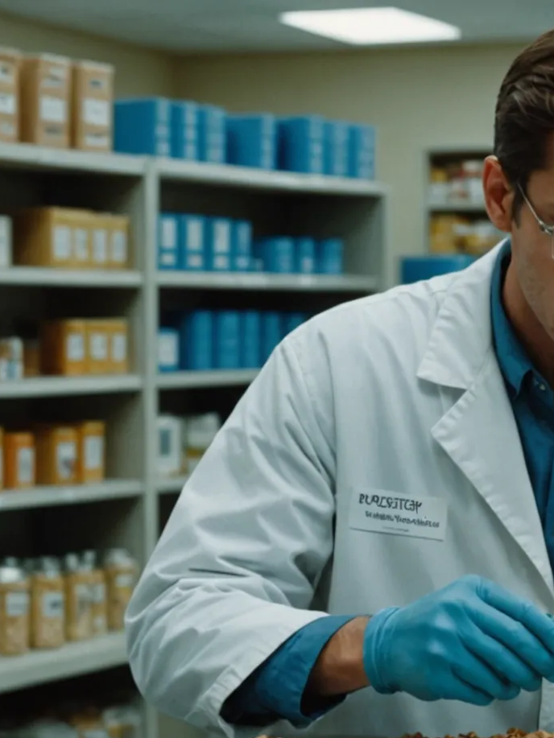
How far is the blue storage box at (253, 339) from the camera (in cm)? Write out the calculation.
Endpoints: (252, 310), (251, 368)
Actual size ≈ 21.9 cm
Apparent size = √((252 − 251)² + (368 − 310)²) = 58 px
Focal length ≈ 1570 px
Distance = focal length × actual size ÷ apparent size = 1570 × 21.9 ÷ 58 = 592.8 cm
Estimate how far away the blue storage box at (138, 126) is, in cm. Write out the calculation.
Endpoints: (141, 97), (141, 154)
Actual size ≈ 19.9 cm
Apparent size = 154 − 97 = 57 px
Distance = focal length × actual size ÷ apparent size = 1570 × 19.9 ÷ 57 = 548.1 cm
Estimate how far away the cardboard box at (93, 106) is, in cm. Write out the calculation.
Endpoints: (93, 61), (92, 151)
Actual size ≈ 29.6 cm
Apparent size = √((93 − 92)² + (151 − 61)²) = 90 px
Distance = focal length × actual size ÷ apparent size = 1570 × 29.6 ÷ 90 = 516.4 cm
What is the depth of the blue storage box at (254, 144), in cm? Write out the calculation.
Endpoints: (251, 113), (251, 167)
Actual size ≈ 20.6 cm
Apparent size = 167 − 113 = 54 px
Distance = focal length × actual size ÷ apparent size = 1570 × 20.6 ÷ 54 = 598.9 cm
